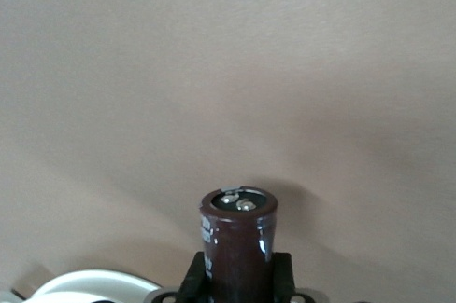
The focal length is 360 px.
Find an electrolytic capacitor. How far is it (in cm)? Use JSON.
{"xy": [237, 235], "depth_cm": 12.5}
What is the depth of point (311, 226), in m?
0.177
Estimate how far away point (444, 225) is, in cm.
16.2
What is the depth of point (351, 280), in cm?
17.8
